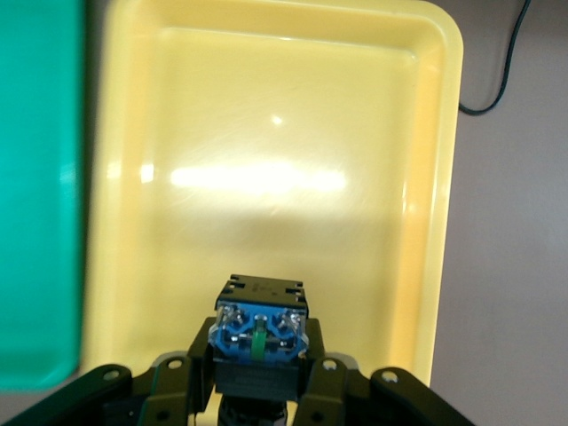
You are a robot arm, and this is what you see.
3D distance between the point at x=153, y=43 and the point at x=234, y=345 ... 0.253 m.
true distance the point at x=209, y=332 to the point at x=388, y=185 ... 0.203 m.
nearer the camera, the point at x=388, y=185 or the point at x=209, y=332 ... The point at x=209, y=332.
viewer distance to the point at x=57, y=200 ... 0.276 m.
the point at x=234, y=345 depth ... 0.126 m.
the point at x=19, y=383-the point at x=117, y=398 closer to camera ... The point at x=117, y=398.
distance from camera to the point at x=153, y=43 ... 0.273 m.
